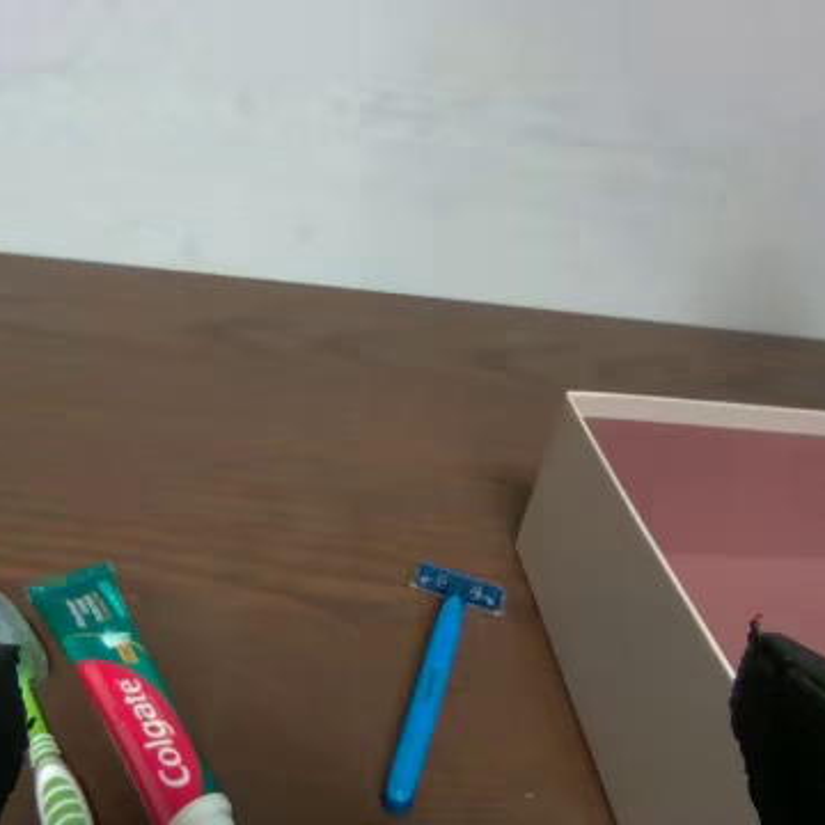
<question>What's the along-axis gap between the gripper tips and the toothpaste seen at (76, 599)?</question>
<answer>16 cm.</answer>
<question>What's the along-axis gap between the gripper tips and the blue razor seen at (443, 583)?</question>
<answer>20 cm.</answer>
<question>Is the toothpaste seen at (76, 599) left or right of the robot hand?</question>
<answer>From what I can see, left.</answer>
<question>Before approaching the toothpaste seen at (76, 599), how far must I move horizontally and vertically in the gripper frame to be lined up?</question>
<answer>Move 11 cm to the left and 12 cm down.</answer>
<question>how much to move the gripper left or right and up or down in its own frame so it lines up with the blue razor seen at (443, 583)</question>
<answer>To center the blue razor seen at (443, 583) on the tool axis, the gripper moves 3 cm to the right and 14 cm down.</answer>
